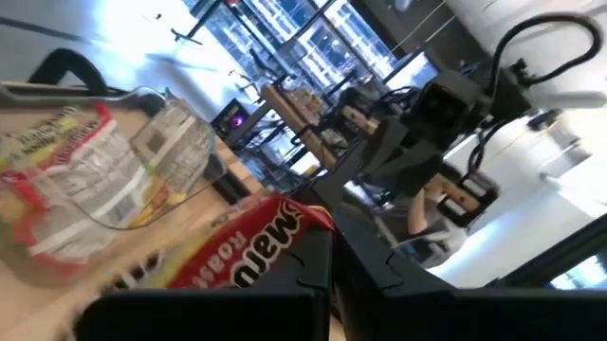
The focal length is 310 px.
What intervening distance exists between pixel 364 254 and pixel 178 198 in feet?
1.309

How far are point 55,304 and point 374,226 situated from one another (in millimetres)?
1843

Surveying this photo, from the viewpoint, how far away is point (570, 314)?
1.40 inches

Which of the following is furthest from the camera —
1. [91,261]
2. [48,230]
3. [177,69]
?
[177,69]

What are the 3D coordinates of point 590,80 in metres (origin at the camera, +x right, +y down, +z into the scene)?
(2.895, -0.952, 3.088)

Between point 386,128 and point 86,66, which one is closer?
point 386,128

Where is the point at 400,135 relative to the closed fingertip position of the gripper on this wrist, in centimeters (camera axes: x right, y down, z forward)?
(8.4, -5.6, 19.5)

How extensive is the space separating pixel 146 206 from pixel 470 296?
1.201ft

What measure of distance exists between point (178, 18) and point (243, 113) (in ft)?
9.651

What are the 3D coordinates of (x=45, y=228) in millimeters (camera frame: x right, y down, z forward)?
(-215, 46, 251)

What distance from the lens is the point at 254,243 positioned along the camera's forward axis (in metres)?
0.089

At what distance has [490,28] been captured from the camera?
145.35 inches

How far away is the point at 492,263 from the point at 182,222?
12.831ft

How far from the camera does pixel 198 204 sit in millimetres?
536

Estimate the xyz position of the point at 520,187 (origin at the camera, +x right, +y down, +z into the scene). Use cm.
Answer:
(274.6, 17.2, 388.8)

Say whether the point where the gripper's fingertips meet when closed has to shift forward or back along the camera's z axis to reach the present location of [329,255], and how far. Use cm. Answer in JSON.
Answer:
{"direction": "back", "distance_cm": 3.6}

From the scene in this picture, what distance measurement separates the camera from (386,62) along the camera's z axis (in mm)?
4250

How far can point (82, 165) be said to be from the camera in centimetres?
26.0

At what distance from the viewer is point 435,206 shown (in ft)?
1.069

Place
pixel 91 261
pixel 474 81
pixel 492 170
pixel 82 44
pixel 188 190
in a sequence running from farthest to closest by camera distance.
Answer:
pixel 492 170, pixel 82 44, pixel 188 190, pixel 474 81, pixel 91 261

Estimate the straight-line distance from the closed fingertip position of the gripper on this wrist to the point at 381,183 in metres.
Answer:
0.184

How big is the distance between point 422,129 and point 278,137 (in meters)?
2.940

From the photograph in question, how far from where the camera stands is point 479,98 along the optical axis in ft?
0.957

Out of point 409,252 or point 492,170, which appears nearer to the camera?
point 409,252

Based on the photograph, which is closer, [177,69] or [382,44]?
[177,69]

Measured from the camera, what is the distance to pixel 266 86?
6.339 ft

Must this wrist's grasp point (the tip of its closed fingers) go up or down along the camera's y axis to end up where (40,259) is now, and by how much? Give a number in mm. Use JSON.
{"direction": "down", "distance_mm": 54}
